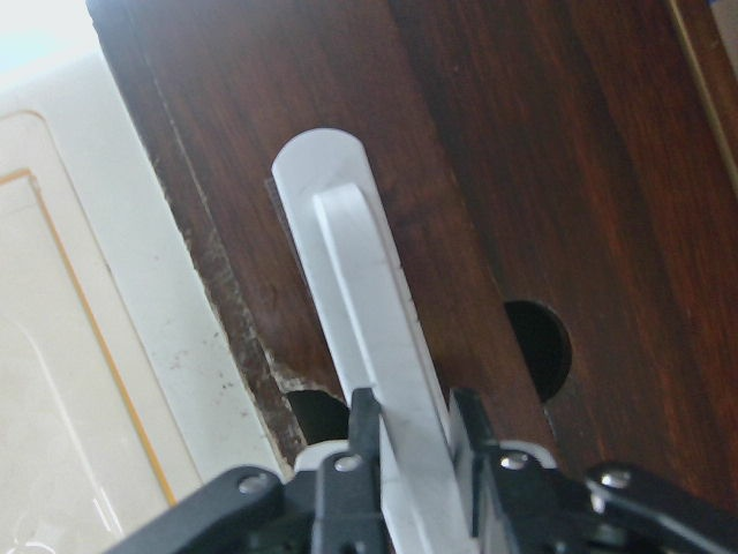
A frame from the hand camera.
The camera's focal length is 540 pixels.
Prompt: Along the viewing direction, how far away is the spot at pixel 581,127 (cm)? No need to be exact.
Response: Roughly 19 centimetres.

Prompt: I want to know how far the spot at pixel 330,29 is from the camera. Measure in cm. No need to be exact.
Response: Maybe 18 centimetres.

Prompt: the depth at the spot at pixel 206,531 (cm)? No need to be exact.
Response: It's roughly 9 centimetres from the lens.

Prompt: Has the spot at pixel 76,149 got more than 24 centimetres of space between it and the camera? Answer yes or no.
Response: No

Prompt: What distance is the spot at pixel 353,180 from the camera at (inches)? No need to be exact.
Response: Looks like 7 inches.

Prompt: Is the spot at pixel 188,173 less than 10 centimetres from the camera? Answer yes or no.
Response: No

